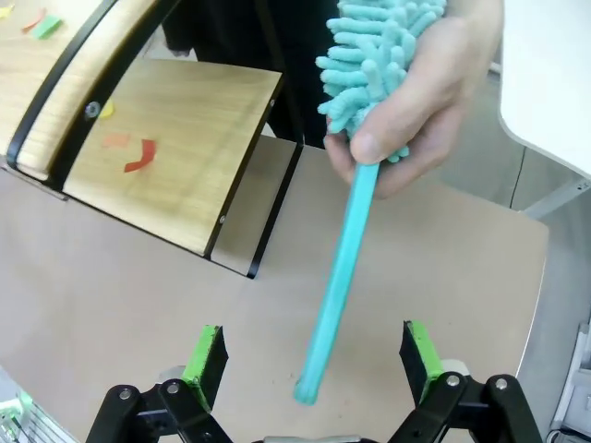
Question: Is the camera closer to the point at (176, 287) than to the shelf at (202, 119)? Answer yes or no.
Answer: No

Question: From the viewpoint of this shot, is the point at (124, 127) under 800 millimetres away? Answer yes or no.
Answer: Yes

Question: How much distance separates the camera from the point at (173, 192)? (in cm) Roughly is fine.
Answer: Approx. 30 centimetres

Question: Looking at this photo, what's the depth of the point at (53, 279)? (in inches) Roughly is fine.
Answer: Approx. 19 inches

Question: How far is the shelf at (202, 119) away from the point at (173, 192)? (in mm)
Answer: Approx. 82 millimetres

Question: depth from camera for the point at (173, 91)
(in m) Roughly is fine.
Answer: Approx. 0.34 metres

